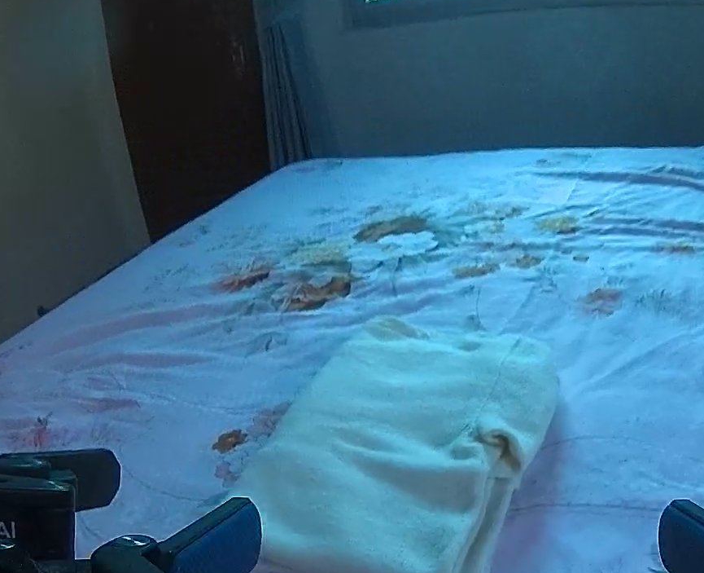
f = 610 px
I need to know which is nearer the camera, the point at (583, 418) or the point at (600, 200). Reply in plain English. Answer: Pretty sure it's the point at (583, 418).
Which has the larger distance to the camera, the point at (556, 173) or the point at (81, 79)? Reply in plain English. Answer: That's the point at (81, 79).
Find the distance between the point at (360, 134) and the camera. In cm, please. Reply in plain English. Answer: That's 232.1 cm.
distance from camera to the point at (250, 333) (cm)? Reply in plain English. Answer: Close to 71.8 cm.
